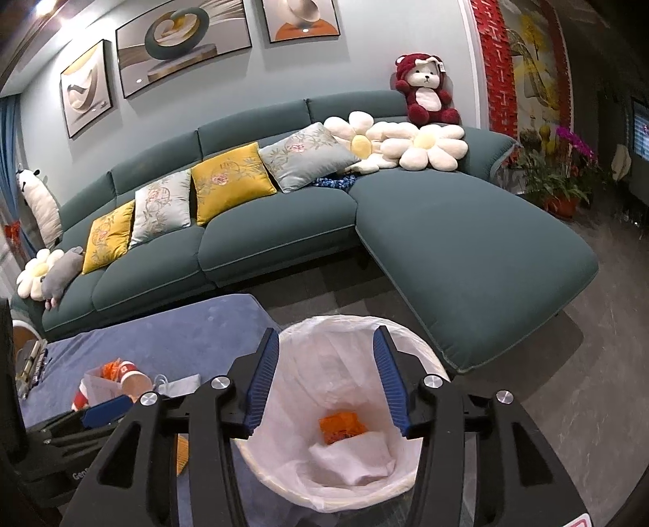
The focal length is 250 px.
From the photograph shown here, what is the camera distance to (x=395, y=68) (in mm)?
1386

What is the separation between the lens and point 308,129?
1.256 metres

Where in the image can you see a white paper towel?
(353, 458)

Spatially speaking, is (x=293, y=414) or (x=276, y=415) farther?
(x=293, y=414)

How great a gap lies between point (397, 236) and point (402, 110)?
125.9 centimetres

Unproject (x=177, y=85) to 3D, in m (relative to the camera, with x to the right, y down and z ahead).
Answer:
(-0.993, -1.250, 1.100)

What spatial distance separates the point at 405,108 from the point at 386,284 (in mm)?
1264

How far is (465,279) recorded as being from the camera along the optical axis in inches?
21.93

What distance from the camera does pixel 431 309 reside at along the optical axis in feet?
1.858

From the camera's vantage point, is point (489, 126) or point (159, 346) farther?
point (489, 126)

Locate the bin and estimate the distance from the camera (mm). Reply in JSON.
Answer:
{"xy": [337, 322], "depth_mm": 338}

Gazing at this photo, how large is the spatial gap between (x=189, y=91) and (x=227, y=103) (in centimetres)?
30.1

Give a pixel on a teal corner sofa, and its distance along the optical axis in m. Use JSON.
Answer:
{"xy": [467, 251], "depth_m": 0.625}

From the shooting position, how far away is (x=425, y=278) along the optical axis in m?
0.613

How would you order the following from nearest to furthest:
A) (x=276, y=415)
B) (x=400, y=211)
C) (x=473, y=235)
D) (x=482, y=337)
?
(x=276, y=415)
(x=482, y=337)
(x=473, y=235)
(x=400, y=211)

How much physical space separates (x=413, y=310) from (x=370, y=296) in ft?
1.620

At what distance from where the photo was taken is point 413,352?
29.6cm

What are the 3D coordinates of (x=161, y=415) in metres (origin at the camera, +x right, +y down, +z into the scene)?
(-0.056, 0.048, 0.061)

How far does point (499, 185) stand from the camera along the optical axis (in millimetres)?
1511

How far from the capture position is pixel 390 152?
4.167 ft
